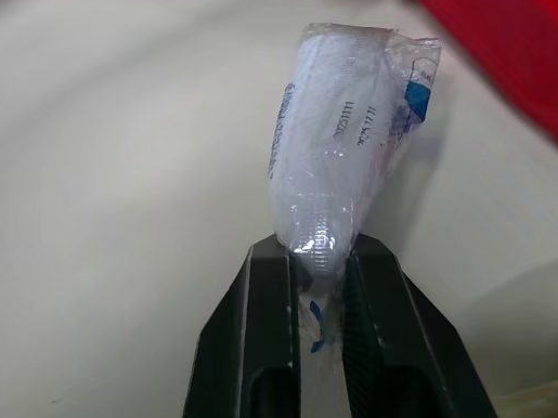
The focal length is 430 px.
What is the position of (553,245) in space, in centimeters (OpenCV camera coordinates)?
(7.4, 1.0, 11.6)

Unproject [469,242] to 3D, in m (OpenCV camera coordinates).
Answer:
(0.052, 0.009, 0.116)

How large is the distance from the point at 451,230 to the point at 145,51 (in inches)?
4.62

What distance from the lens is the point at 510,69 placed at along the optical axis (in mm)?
132

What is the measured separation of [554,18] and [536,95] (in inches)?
0.91

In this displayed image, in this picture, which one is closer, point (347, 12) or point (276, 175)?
point (276, 175)

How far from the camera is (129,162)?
13.1 centimetres

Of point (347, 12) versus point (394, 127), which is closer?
point (394, 127)

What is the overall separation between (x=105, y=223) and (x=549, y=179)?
13.0 centimetres

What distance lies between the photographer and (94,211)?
12.5 centimetres

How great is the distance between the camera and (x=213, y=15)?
0.511ft

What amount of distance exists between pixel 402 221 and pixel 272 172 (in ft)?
0.15

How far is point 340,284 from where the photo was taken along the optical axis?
3.13 inches

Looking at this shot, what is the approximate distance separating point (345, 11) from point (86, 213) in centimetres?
11.2

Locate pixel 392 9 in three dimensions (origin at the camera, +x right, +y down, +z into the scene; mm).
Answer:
(40, -71, 153)

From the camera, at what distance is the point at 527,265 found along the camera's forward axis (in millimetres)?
114

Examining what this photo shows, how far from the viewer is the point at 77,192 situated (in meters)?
0.13

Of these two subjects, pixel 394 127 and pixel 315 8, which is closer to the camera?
pixel 394 127

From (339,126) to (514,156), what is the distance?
67 millimetres

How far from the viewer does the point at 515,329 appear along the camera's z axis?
0.11 m

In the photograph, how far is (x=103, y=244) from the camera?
4.76 inches
